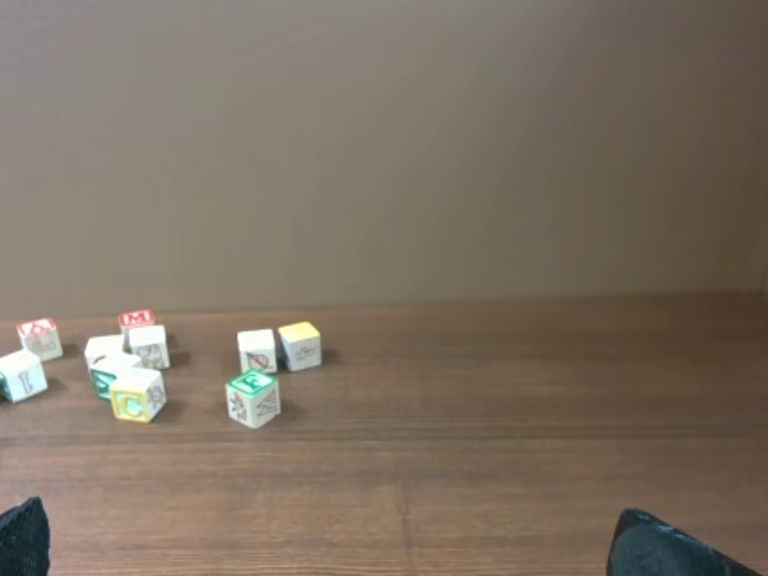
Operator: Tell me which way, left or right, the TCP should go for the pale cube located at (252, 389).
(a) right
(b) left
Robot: b
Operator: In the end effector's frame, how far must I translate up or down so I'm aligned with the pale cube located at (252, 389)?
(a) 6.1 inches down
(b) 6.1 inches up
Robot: a
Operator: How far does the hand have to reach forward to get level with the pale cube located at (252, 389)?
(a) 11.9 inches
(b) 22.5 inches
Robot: a
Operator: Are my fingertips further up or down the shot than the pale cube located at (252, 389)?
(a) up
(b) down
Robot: b
